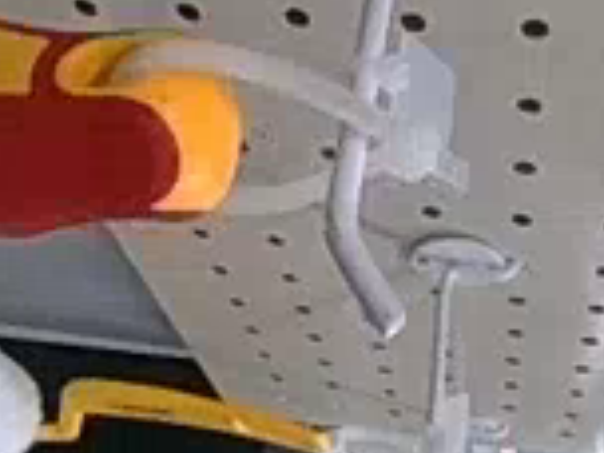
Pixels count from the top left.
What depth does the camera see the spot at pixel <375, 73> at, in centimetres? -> about 12.2 cm
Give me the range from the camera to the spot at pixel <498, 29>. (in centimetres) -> about 19.9 cm
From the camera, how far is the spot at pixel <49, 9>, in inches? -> about 9.1 in
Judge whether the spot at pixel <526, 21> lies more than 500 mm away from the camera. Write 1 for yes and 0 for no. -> 0
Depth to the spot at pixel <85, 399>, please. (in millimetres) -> about 299 mm
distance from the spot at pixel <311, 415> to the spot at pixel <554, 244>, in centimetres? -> about 24.9 cm
